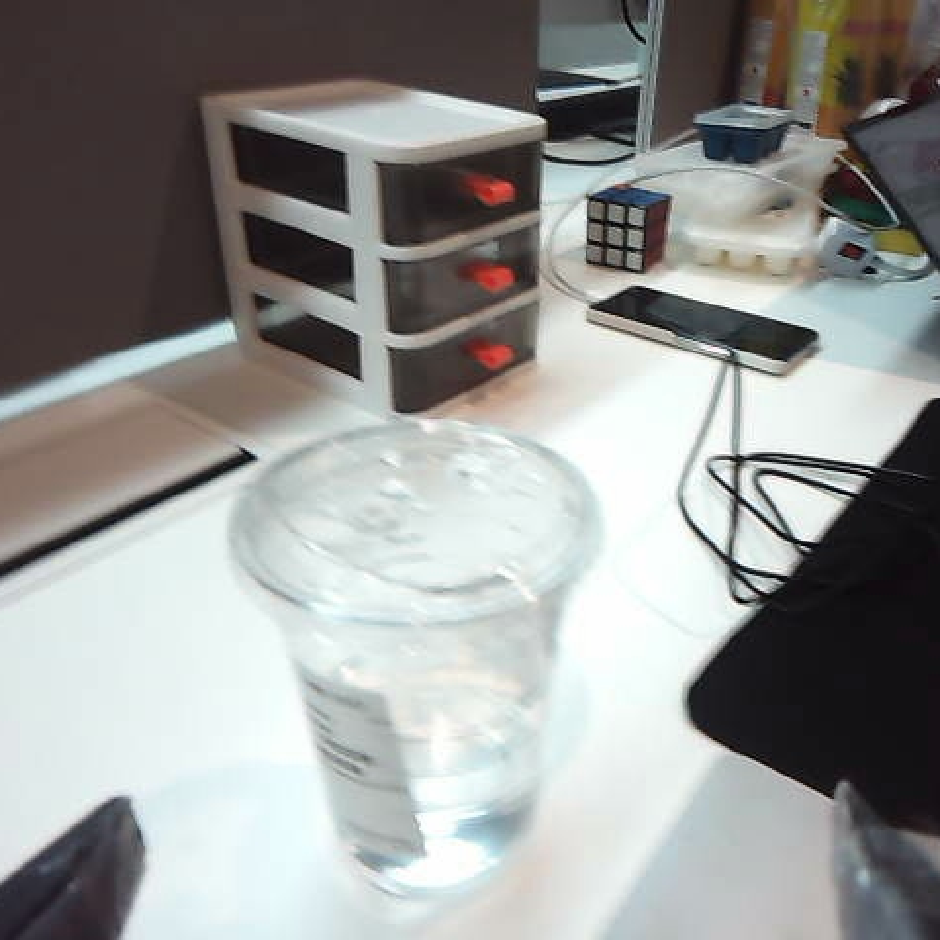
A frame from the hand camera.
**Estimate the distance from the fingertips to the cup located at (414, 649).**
around 0.112 meters

